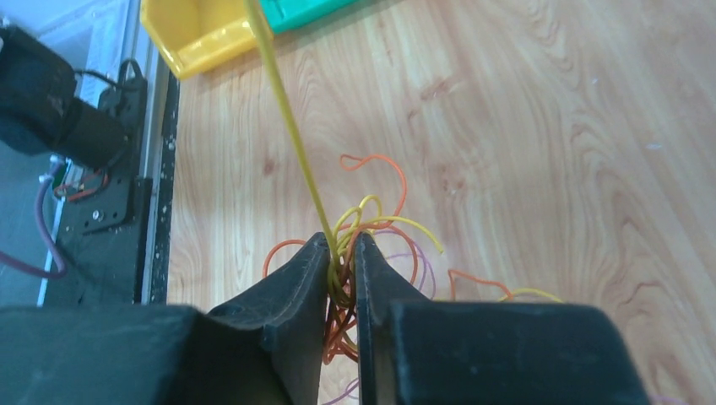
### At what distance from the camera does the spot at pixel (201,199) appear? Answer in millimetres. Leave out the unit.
362

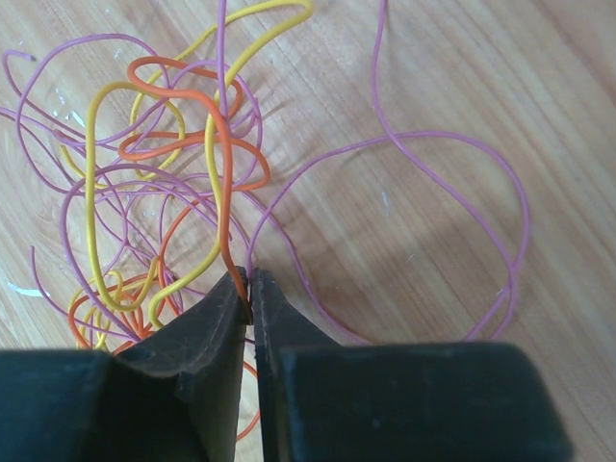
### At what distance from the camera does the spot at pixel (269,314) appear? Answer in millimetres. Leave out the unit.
98

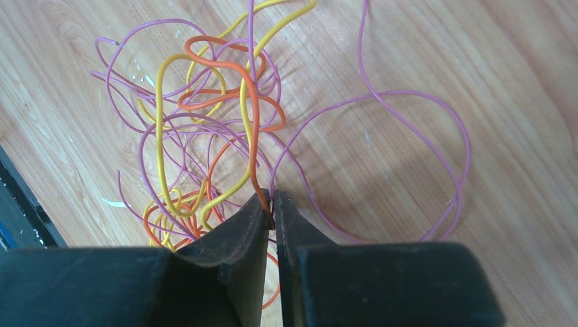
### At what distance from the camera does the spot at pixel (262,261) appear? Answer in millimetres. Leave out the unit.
122

